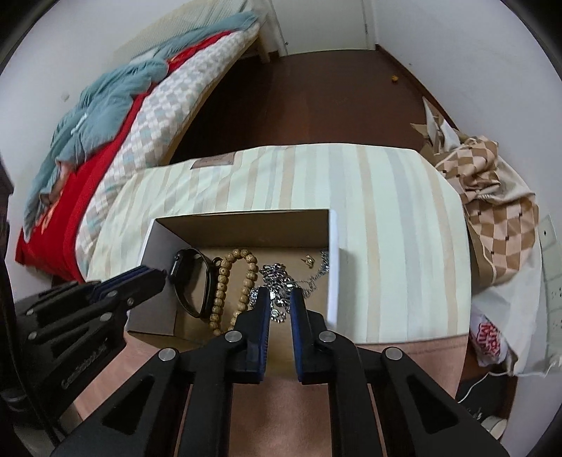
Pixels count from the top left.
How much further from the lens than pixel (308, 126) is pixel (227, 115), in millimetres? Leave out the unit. 211
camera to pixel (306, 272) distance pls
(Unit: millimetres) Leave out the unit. 208
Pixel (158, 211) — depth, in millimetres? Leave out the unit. 296
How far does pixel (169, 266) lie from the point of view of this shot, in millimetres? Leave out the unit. 215
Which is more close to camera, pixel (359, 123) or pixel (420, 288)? pixel (420, 288)
